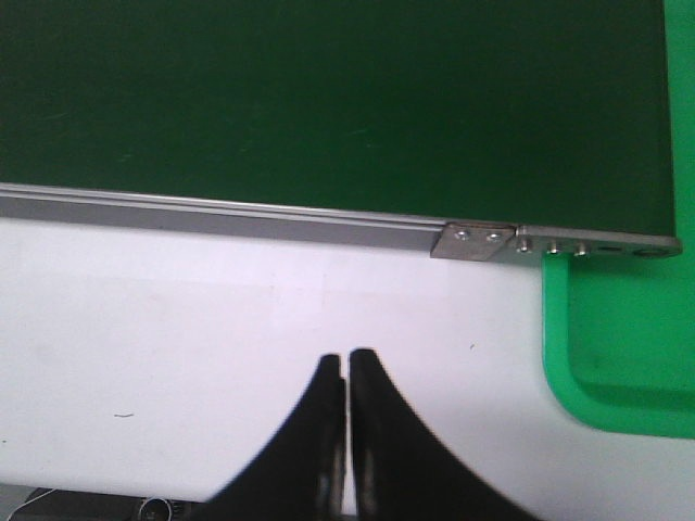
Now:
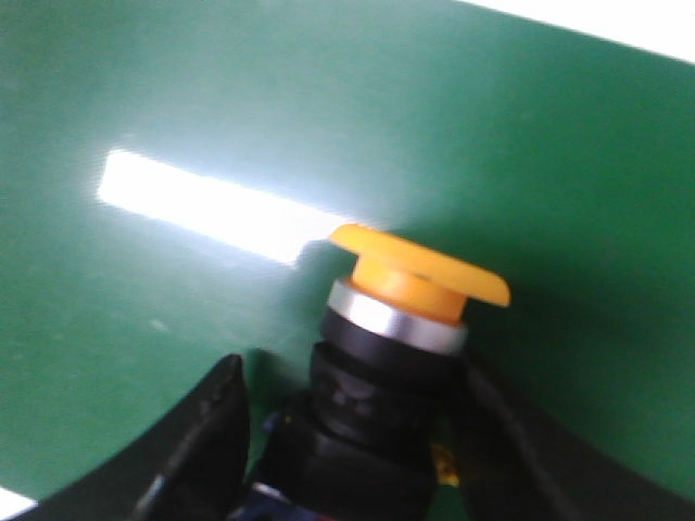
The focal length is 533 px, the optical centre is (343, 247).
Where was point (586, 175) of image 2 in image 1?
out of view
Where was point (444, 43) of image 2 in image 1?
out of view
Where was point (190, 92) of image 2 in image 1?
out of view
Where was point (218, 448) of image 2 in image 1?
on the gripper
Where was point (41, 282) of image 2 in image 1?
out of view
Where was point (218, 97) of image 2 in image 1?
out of view
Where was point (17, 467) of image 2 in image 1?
out of view
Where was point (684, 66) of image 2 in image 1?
out of view
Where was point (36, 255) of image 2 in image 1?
out of view
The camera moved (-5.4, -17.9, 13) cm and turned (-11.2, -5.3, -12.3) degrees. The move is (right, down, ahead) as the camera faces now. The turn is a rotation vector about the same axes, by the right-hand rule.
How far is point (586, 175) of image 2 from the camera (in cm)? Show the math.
Same point in image 1: out of view, so can't triangulate
Depth ≈ 12.8 cm
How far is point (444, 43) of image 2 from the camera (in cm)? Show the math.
Same point in image 1: out of view, so can't triangulate
Depth ≈ 13.1 cm
